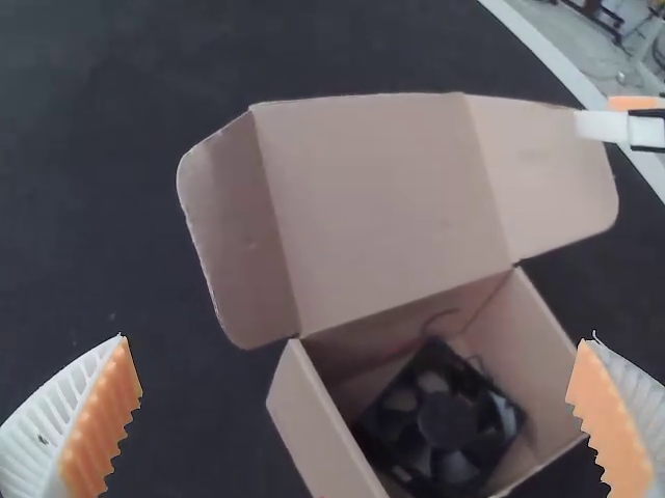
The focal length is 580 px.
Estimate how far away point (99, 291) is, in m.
0.375
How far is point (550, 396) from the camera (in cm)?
36.8
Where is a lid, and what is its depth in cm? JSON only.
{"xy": [340, 210], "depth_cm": 31.9}
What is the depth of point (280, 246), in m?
0.296
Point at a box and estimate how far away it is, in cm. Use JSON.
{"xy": [356, 222], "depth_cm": 32.4}
